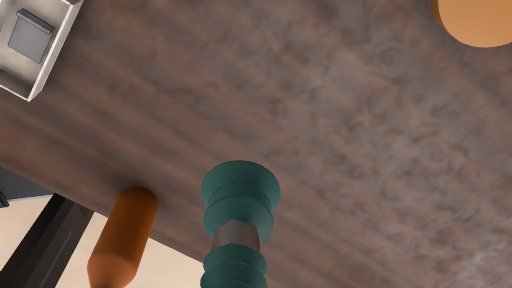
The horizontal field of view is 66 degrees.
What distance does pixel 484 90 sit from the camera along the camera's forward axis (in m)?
0.46

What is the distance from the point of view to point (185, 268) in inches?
70.85

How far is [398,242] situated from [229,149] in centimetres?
29.8

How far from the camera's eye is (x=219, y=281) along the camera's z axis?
3.56 inches

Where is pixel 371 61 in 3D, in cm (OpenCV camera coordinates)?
(12.8, -9.2, 44.0)

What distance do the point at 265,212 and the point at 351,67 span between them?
366 mm

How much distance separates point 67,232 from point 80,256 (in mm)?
884

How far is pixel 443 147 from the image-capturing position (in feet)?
1.64

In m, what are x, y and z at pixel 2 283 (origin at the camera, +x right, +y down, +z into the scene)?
(-0.521, 0.287, 0.812)

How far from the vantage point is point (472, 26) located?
39.1cm

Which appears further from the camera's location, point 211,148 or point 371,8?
point 211,148

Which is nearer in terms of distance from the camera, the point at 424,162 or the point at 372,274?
the point at 424,162

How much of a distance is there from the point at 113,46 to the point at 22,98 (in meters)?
0.14

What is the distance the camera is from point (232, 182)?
0.12 m

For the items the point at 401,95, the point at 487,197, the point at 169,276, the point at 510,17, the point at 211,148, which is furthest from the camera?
the point at 169,276

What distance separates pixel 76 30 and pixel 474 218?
1.876ft

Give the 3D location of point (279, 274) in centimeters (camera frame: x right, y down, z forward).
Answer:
(3.8, 21.0, 63.7)

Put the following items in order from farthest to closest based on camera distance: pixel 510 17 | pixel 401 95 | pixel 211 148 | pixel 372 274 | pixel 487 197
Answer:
pixel 372 274, pixel 487 197, pixel 211 148, pixel 401 95, pixel 510 17

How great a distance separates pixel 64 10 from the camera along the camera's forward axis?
0.41m

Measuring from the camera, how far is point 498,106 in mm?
467

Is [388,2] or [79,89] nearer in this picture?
[388,2]

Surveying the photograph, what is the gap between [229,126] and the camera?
0.49 meters

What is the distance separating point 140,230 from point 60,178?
0.15m
